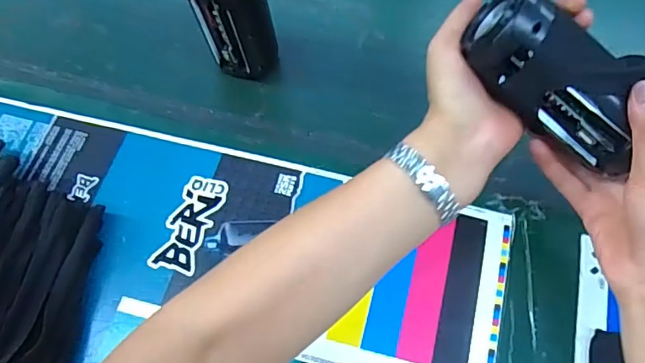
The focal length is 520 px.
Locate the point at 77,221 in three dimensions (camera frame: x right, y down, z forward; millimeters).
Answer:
(-192, 31, 421)

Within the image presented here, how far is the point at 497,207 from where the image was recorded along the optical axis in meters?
0.438

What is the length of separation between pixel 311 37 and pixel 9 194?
0.306m

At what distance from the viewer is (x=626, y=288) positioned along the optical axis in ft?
1.052

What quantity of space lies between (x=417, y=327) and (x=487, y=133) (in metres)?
0.160

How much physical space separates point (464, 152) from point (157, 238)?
0.861 ft

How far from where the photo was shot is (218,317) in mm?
297

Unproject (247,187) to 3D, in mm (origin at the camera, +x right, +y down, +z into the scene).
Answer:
(-64, 5, 452)

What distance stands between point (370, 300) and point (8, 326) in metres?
0.258

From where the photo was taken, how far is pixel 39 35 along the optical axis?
1.762ft

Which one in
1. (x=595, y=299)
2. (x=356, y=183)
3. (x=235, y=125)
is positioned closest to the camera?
(x=356, y=183)

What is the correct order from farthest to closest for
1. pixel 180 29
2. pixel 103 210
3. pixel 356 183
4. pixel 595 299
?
pixel 180 29 → pixel 103 210 → pixel 595 299 → pixel 356 183

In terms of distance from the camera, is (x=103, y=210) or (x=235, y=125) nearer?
(x=103, y=210)

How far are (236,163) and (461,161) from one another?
0.694 feet

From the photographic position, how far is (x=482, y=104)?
0.338 m

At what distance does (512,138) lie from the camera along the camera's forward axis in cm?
35.0

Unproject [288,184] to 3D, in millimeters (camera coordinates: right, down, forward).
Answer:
(-29, 2, 453)

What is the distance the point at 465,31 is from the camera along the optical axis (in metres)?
0.354

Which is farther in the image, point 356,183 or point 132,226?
point 132,226

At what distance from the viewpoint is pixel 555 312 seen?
0.400 meters

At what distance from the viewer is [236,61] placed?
0.484 m

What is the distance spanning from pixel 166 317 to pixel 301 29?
34.4cm
